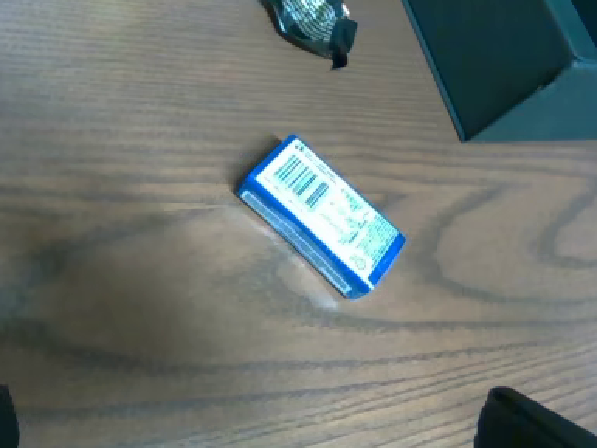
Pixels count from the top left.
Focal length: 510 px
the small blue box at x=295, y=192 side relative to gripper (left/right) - right
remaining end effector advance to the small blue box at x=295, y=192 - 0.144 metres
